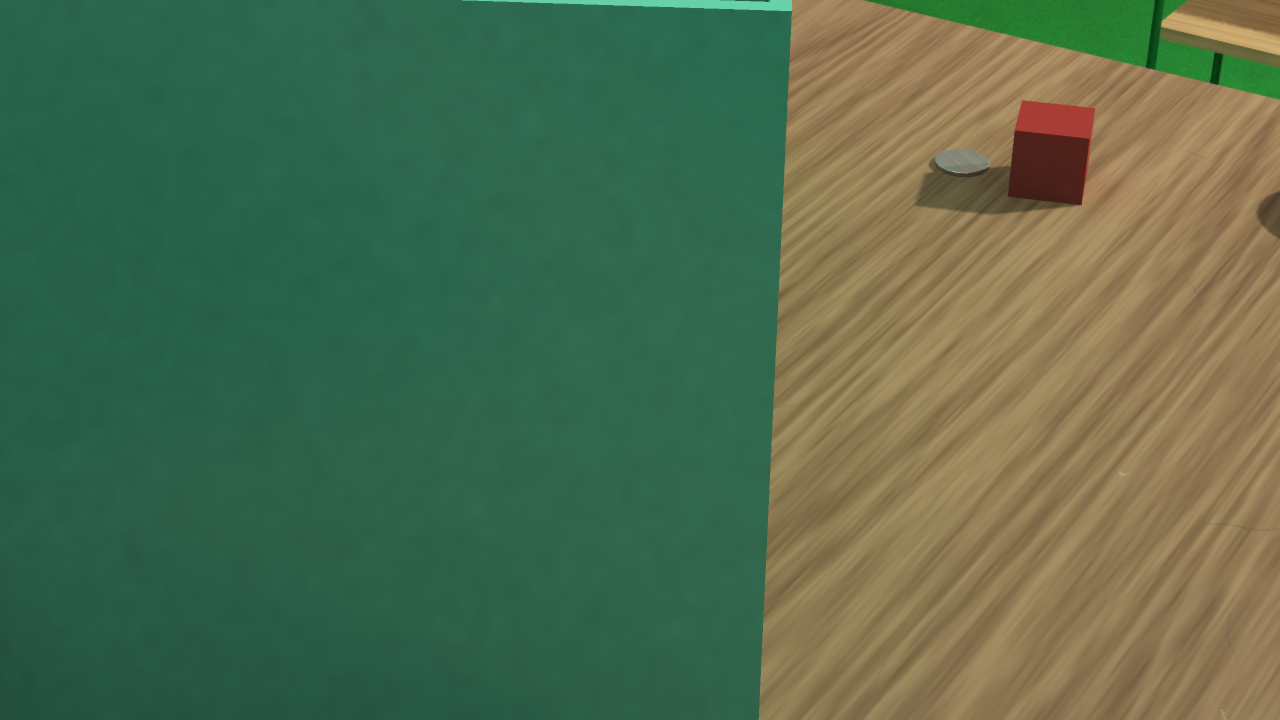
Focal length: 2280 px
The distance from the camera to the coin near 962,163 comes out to 917 millimeters.
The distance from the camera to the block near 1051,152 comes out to 882 millimeters.
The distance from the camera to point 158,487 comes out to 560 millimeters.
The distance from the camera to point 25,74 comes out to 504 millimeters.
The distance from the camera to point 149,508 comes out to 563 millimeters.
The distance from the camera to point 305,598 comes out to 575 millimeters.
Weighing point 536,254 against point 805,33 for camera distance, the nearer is point 536,254.
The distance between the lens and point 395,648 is 581 millimeters.
